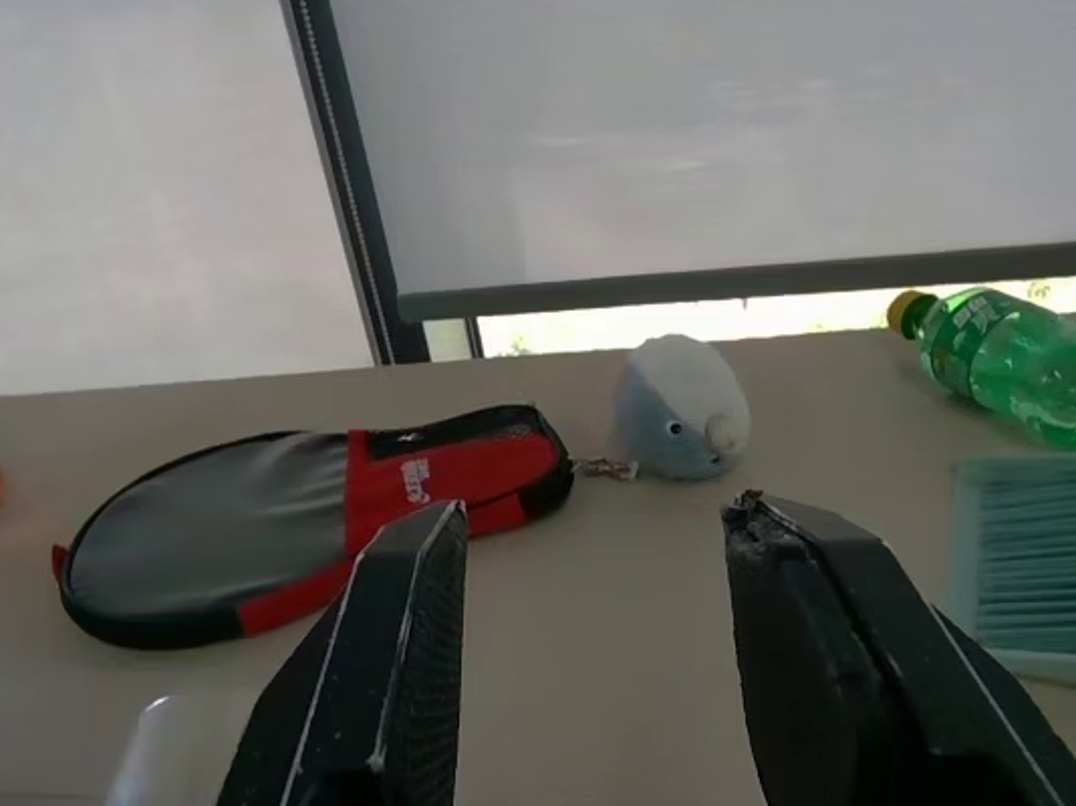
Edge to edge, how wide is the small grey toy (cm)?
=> Approximately 7.1 centimeters.
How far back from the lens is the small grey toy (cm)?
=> Approximately 40.1 centimeters.
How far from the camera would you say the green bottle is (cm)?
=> Approximately 40.5 centimeters.
